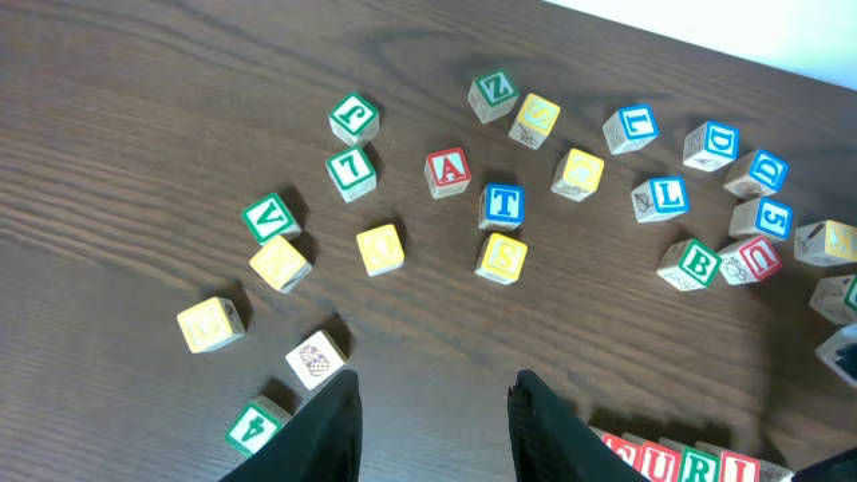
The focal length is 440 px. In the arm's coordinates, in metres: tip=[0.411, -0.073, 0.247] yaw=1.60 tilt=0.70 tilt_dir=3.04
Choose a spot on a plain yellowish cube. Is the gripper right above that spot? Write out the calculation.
Plain yellowish cube: at (281, 265)
Going straight down, the gripper lands at: (392, 360)
Error right in the picture ≈ -0.084 m
Error up in the picture ≈ 0.066 m
Picture right, in the arm's axes = (cos(yaw), sin(yaw)) = (cos(1.60), sin(1.60)) = (-0.029, 1.000)
Picture up, in the arm's axes = (-sin(yaw), cos(yaw)) = (-1.000, -0.029)
Move = error right × picture right + error up × picture up = -0.084 × (-0.029, 1.000) + 0.066 × (-1.000, -0.029) = (-0.064, -0.086) m
New position = tip + move = (0.411, -0.073) + (-0.064, -0.086) = (0.347, -0.159) m
Length of the move = √((-0.064)² + (-0.086)²) = 0.107 m
Lined up (within 0.02 m)? 0.107 ≥ 0.02, so no
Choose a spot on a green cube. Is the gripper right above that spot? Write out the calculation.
Green cube: at (269, 218)
Going straight down, the gripper lands at: (392, 360)
Error right in the picture ≈ -0.096 m
Error up in the picture ≈ 0.102 m
Picture right, in the arm's axes = (cos(yaw), sin(yaw)) = (cos(1.60), sin(1.60)) = (-0.029, 1.000)
Picture up, in the arm's axes = (-sin(yaw), cos(yaw)) = (-1.000, -0.029)
Move = error right × picture right + error up × picture up = -0.096 × (-0.029, 1.000) + 0.102 × (-1.000, -0.029) = (-0.099, -0.099) m
New position = tip + move = (0.411, -0.073) + (-0.099, -0.099) = (0.312, -0.172) m
Length of the move = √((-0.099)² + (-0.099)²) = 0.140 m
Lined up (within 0.02 m)? 0.140 ≥ 0.02, so no
